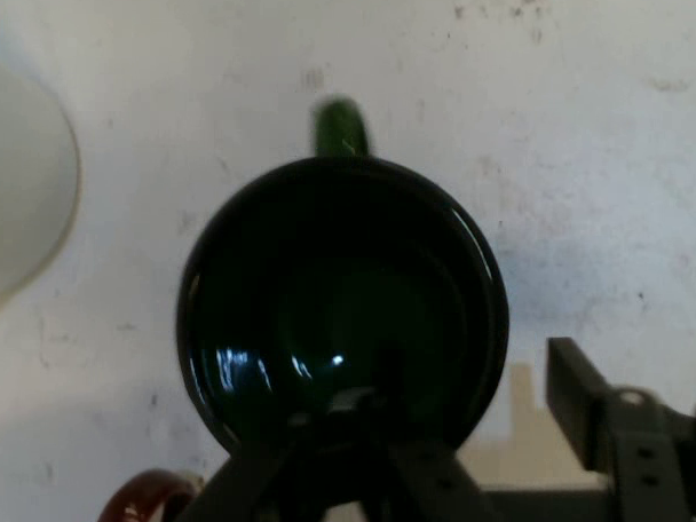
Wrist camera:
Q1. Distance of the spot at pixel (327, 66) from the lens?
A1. 0.270 m

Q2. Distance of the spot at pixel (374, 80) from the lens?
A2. 0.266 m

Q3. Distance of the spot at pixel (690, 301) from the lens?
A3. 0.237 m

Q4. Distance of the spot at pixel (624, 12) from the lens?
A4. 0.249 m

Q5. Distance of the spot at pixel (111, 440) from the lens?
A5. 0.274 m

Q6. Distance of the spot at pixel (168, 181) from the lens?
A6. 0.279 m

